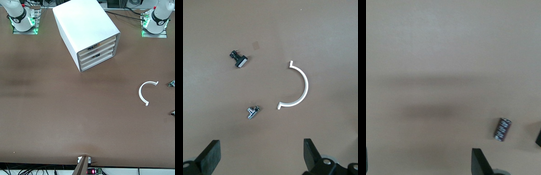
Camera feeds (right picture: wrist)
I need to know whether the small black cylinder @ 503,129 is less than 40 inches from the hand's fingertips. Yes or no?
Yes
